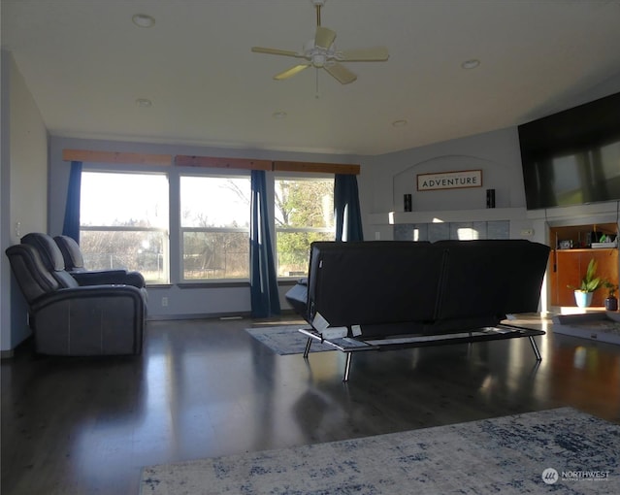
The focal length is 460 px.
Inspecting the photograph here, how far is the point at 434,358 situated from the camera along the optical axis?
3.80 meters

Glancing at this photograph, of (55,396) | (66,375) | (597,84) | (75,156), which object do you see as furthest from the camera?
(75,156)

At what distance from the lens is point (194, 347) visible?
14.1 ft

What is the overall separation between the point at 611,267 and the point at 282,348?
15.1ft

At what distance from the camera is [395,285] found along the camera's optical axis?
3.18m

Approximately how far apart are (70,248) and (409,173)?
489cm

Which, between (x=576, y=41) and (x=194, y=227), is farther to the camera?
(x=194, y=227)

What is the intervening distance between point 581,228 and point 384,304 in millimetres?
4296

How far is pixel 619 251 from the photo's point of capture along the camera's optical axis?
506 centimetres

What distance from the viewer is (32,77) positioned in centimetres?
425

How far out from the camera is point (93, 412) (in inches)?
99.6

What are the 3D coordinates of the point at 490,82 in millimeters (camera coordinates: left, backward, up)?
(-1875, -4734, 1708)

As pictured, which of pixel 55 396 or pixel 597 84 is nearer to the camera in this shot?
pixel 55 396

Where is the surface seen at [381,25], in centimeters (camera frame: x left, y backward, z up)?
(-56, -354, 172)

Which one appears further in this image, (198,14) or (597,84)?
(597,84)

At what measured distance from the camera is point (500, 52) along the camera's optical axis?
13.3 ft

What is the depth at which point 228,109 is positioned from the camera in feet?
17.2

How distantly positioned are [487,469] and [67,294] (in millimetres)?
3327

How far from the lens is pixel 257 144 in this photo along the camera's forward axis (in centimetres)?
669

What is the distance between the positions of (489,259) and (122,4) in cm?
315

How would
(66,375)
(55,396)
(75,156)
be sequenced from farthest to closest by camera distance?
(75,156), (66,375), (55,396)

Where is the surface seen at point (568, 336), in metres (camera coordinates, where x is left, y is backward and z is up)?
(-2.68, -4.73, -0.92)

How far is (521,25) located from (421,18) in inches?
33.0
